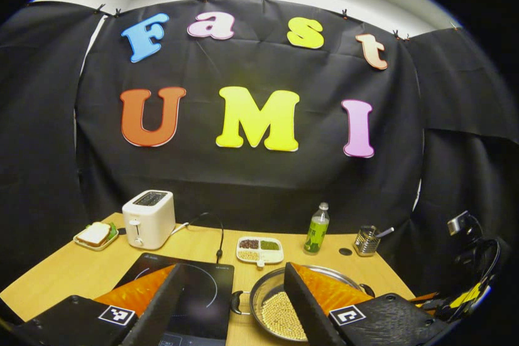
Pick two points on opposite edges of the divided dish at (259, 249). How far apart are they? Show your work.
Actual size ≈ 15.4 cm
Edge pixels: (235, 251), (283, 251)
Apparent size = 283 − 235 = 48 px
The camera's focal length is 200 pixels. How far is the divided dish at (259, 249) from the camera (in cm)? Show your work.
Depth = focal length × actual size ÷ apparent size = 200 × 15.4 ÷ 48 = 64.2 cm
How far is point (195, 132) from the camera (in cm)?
79.8
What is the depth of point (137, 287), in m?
0.10
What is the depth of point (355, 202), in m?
0.83
